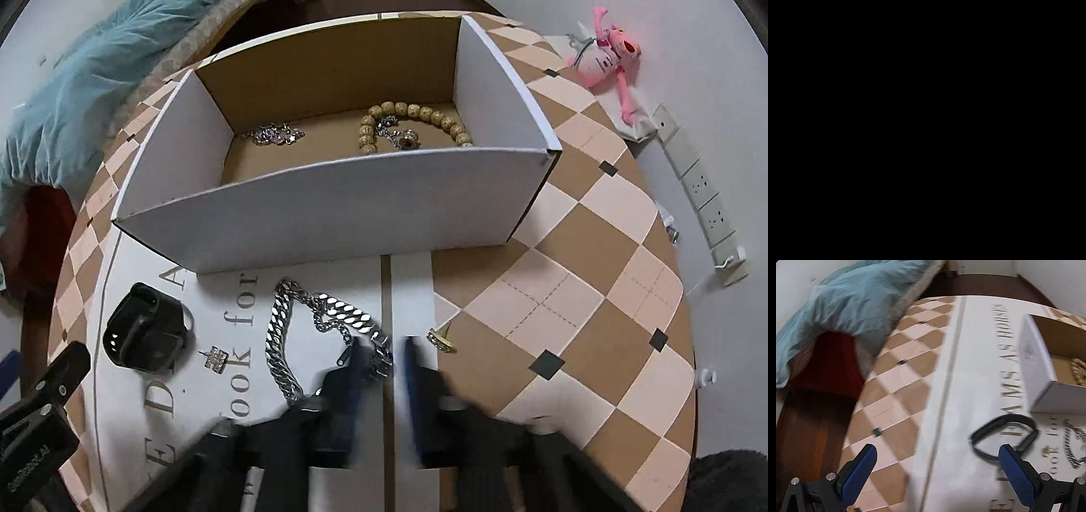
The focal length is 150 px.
At what distance from the camera does the box located at (x=1044, y=373) appear? Answer in metres. Digits only.
0.113
Report the depth value at point (x=985, y=473). Answer in metres. Digits only.
0.131
depth from camera for the blue blanket located at (x=844, y=310)
Answer in metres. Digits only.
0.271
I need the actual distance from the blue blanket located at (x=844, y=310) to the box located at (x=1044, y=373), not the on-screen one. Answer in metres. Digits only.
0.386
point (x=857, y=482) or point (x=989, y=416) nearer to camera
point (x=857, y=482)
What margin of depth does point (x=985, y=301) have over point (x=1000, y=327)? Answer in metres. Digits only.
0.069
What's the camera's distance to point (x=912, y=293)? Answer in metres. Digits only.
0.492
